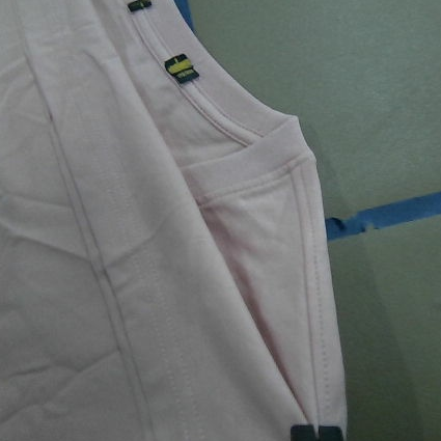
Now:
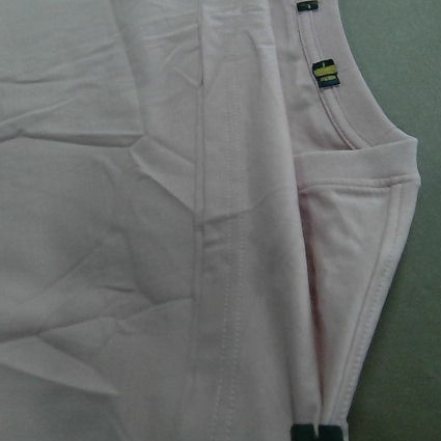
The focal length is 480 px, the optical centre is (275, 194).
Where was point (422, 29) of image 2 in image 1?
out of view
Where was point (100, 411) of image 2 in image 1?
out of view
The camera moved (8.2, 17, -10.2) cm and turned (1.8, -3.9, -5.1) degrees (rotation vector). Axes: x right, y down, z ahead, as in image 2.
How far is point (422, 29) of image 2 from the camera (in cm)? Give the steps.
Match in image 1: out of view, so can't triangulate
Depth by eye ≈ 26.9 cm
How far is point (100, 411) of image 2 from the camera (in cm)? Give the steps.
Match in image 1: out of view, so can't triangulate
Depth by eye ≈ 20.9 cm
